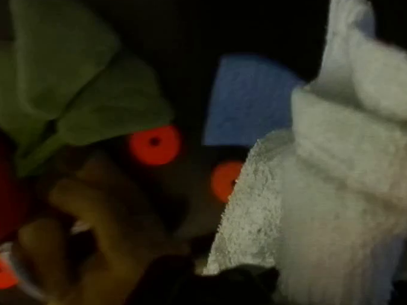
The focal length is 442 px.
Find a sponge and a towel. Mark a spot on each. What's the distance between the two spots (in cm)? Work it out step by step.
Sponge: at (248, 100), depth ≈ 32.3 cm
Towel: at (384, 170), depth ≈ 11.1 cm
Offset across the image ≈ 6.8 cm
Depth offset = 32.3 − 11.1 = 21.2 cm
Straight-line distance = √(offset across the image² + depth offset²) = √(6.8² + 21.2²) = 22.3 cm
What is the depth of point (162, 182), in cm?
34.8
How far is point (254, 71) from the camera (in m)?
0.315
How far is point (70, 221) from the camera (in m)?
0.332
